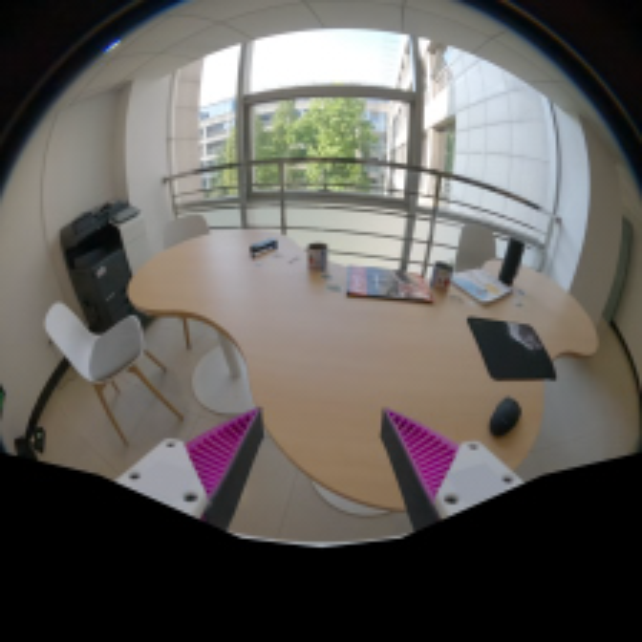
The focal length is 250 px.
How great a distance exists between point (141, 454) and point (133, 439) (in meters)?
0.122

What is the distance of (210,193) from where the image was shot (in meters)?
2.116

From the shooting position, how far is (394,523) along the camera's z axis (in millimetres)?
769

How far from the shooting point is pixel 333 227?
2.102 metres

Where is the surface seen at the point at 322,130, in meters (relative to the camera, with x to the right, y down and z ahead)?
(0.008, -1.588, 1.652)

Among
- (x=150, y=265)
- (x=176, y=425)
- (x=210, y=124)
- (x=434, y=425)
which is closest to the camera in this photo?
(x=434, y=425)

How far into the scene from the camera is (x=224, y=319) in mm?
657

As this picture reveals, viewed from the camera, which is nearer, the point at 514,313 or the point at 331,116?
the point at 514,313

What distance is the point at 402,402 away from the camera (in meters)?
0.450

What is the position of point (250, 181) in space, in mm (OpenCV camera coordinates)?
(-660, -1292, 2026)

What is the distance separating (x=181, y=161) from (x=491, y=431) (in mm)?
3179

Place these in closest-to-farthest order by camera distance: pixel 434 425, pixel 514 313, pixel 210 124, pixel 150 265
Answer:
pixel 434 425 → pixel 514 313 → pixel 150 265 → pixel 210 124

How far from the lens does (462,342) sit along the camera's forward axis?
58.5 centimetres

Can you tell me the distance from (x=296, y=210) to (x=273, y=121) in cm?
90.8

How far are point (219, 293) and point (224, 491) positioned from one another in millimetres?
766

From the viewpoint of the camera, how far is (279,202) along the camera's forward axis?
6.711ft

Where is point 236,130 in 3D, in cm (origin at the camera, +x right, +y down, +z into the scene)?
(-77.1, -172.3, 167.7)

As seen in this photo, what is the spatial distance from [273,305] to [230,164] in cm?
191.1

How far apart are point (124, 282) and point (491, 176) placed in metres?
3.880

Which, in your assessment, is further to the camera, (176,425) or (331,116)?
(331,116)

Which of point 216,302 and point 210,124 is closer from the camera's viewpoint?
point 216,302

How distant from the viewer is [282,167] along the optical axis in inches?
70.66

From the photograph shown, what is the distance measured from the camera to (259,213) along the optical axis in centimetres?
216.6
